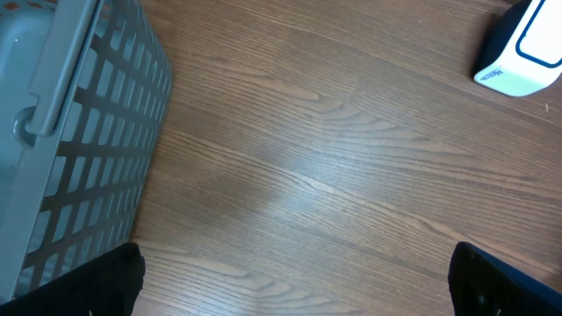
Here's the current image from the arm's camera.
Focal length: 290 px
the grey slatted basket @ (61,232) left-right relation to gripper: left
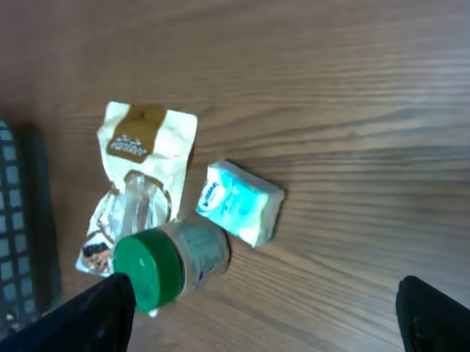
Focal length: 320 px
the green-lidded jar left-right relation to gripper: left
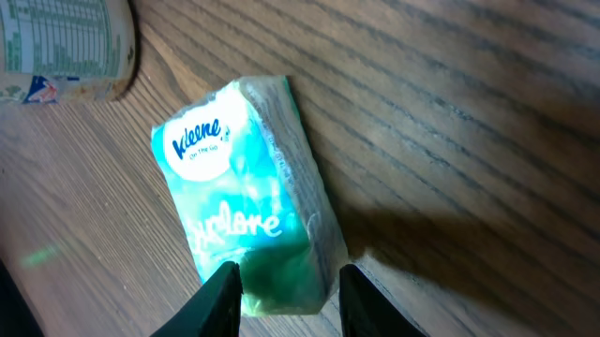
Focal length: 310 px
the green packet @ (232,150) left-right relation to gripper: left
